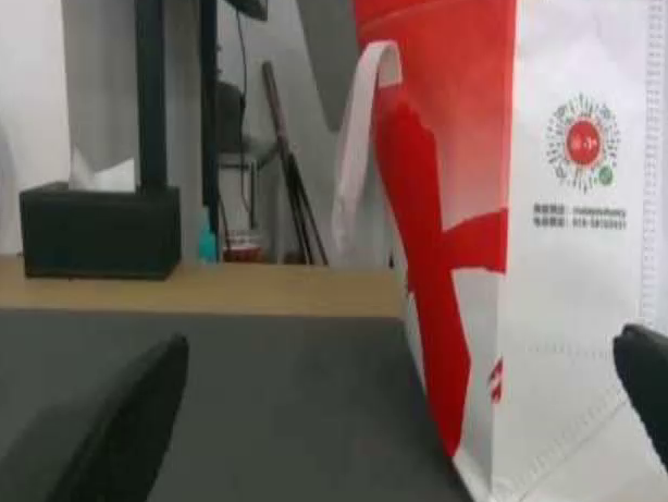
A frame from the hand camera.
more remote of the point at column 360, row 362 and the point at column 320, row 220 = the point at column 320, row 220
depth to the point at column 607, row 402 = 32.8 centimetres
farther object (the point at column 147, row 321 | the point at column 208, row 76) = the point at column 208, row 76
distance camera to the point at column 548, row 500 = 33.5 centimetres
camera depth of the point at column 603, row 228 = 32.2 centimetres
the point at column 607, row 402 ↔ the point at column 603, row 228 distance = 8.3 centimetres
